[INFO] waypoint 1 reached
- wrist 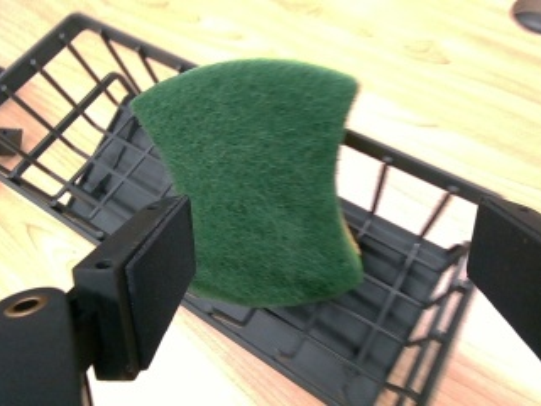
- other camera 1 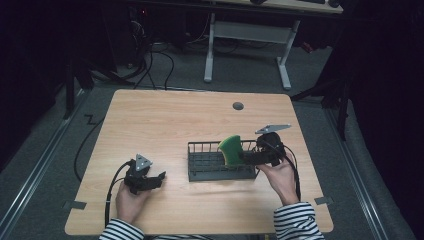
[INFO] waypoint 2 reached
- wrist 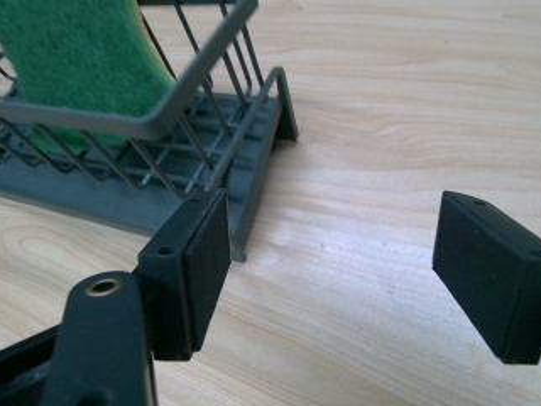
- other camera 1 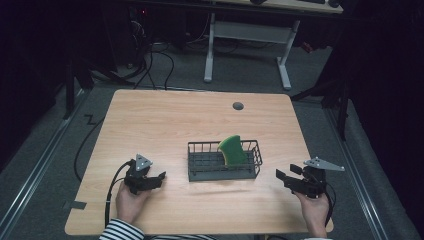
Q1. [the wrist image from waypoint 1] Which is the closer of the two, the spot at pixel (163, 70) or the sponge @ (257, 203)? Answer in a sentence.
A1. The closer one is the sponge @ (257, 203).

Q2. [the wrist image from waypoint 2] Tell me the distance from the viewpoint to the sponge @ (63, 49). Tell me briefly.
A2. About 7.0 inches.

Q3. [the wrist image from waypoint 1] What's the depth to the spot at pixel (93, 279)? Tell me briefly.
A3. Maybe 2.6 inches.

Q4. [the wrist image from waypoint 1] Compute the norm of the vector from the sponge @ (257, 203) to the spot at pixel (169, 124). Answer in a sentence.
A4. I get 1.6 inches.

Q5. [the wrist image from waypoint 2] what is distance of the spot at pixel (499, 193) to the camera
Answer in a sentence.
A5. The spot at pixel (499, 193) sits about 7.5 inches away.

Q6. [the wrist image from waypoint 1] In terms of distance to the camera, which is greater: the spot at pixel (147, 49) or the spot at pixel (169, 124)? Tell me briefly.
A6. Looks like the spot at pixel (147, 49).

